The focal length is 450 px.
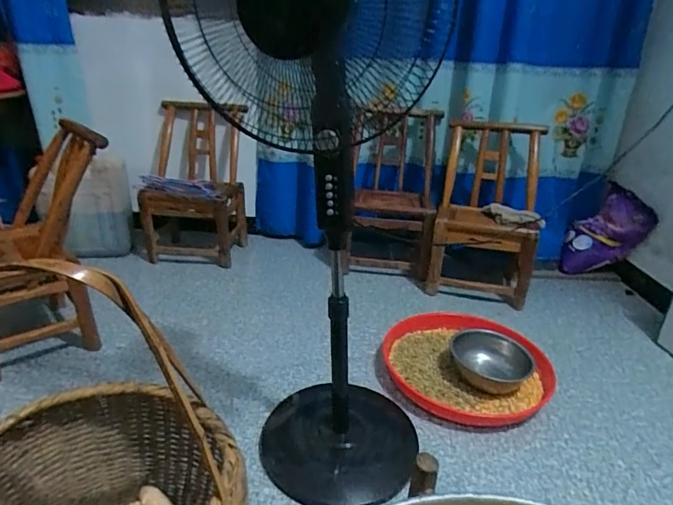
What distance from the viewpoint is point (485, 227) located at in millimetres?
1542

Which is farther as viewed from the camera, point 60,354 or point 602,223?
point 602,223

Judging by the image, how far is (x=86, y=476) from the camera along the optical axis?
78.2cm

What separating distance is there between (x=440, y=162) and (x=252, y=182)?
0.781m

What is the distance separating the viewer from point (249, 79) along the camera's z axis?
0.632 metres

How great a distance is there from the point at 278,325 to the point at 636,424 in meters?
1.000

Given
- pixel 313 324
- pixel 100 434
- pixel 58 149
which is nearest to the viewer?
pixel 100 434

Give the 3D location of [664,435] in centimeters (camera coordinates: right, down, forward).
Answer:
(79.0, 44.0, 108.5)

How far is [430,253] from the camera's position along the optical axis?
70.02 inches

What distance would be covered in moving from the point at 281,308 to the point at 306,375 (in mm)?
353

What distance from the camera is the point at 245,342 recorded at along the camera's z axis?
1345 mm

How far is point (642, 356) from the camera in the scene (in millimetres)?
1372

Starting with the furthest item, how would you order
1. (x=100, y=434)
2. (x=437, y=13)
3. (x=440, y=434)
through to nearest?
(x=440, y=434) > (x=100, y=434) > (x=437, y=13)

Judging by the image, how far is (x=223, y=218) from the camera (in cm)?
167.0

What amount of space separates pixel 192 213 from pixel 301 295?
49.5cm

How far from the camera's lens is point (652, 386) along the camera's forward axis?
124.3cm

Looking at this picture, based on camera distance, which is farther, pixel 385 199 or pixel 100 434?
pixel 385 199

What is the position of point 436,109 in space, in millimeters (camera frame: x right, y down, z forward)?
(387, -553, 1738)

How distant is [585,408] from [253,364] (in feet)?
2.900

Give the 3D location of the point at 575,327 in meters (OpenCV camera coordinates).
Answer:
(0.797, 0.251, 1.504)

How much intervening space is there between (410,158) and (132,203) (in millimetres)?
1117

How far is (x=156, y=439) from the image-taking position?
0.809 m
